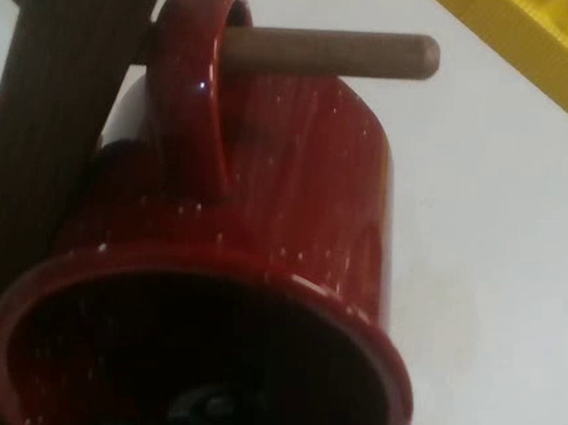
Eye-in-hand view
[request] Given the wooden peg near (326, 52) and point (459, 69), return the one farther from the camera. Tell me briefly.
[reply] Point (459, 69), by depth.
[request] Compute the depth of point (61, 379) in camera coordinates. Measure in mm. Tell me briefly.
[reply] The camera is 213 millimetres from point (61, 379).
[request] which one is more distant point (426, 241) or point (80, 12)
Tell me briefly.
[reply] Point (426, 241) is further.
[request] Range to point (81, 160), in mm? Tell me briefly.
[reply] It's roughly 186 millimetres from the lens.
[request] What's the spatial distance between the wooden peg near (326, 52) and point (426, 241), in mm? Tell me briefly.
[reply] Around 229 millimetres, point to point.
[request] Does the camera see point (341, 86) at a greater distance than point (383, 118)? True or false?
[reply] false
